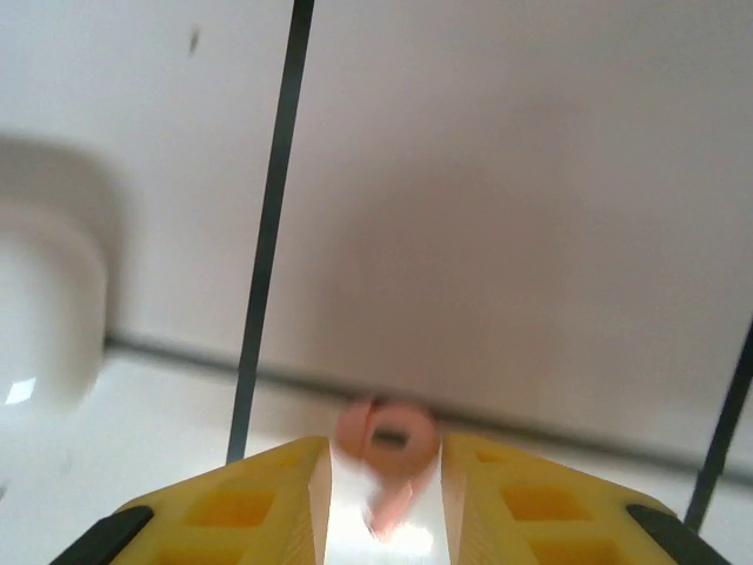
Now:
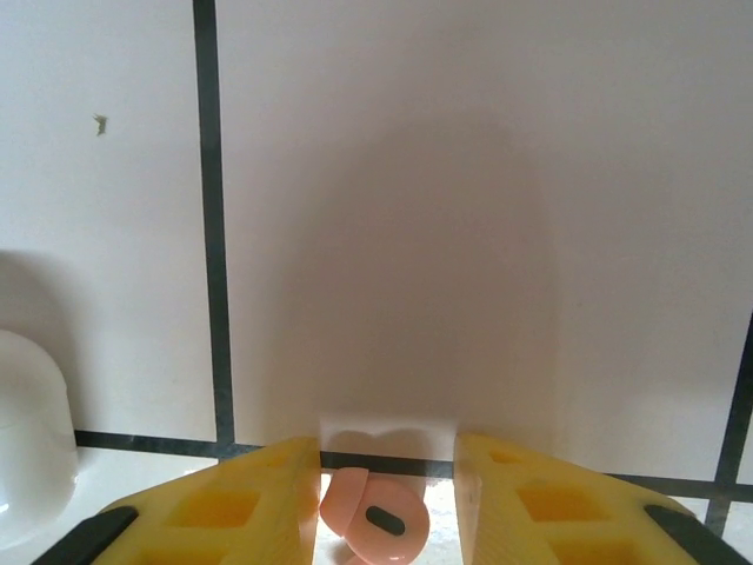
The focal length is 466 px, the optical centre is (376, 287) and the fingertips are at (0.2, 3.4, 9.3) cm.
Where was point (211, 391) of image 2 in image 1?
[243, 321]
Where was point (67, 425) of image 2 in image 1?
[101, 322]
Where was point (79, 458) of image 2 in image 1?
[104, 358]
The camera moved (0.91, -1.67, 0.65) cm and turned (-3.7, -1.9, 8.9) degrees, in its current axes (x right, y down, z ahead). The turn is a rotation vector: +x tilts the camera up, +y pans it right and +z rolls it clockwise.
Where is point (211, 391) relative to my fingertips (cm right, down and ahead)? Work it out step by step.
Same point in image 1: (243, 321)
Lens distortion: small
Without the rotation = (243, 321) rotated by (3.7, 1.9, -8.9) degrees = (264, 310)
Shift in y = 310 - 391 = -81 px
Pixels from centre = 310 - 287 = 23 px
Depth = (focal length × move down - pixels from centre × move ahead) / shift = (466 × (-1.67) - 23 × 0.65) / (-81) = (-778.22 - 14.95) / (-81) = -793.17 / (-81) = 9.8 cm
Right of the camera = (x - centre x) × depth / focal length = (211 - 376) × 9.8 / 466 = -3.5 cm
Down from the camera = (y - centre y) × depth / focal length = (391 - 287) × 9.8 / 466 = 2.2 cm
From the fingertips = (right, down, depth) - fingertips = (-3.5, 2.2, 9.8) - (0.2, 3.4, 9.3) = (-3.7, -1.2, 0.5) cm
Between the fingers? maybe
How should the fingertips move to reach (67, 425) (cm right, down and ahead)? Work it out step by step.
Same point in image 1: (101, 322)
Lens distortion: small
Without the rotation = (101, 322) rotated by (3.7, 1.9, -8.9) degrees = (129, 331)
Shift in y = 331 - 425 = -94 px
Pixels from centre = 331 - 287 = 44 px
Depth = (focal length × move down - pixels from centre × move ahead) / shift = (466 × (-1.67) - 44 × 0.65) / (-94) = (-778.22 - 28.6) / (-94) = -806.82 / (-94) = 8.6 cm
Right of the camera = (x - centre x) × depth / focal length = (67 - 376) × 8.6 / 466 = -5.7 cm
Down from the camera = (y - centre y) × depth / focal length = (425 - 287) × 8.6 / 466 = 2.5 cm
From the fingertips = (right, down, depth) - fingertips = (-5.7, 2.5, 8.6) - (0.2, 3.4, 9.3) = (-5.9, -0.9, -0.7) cm
Between the fingers? no
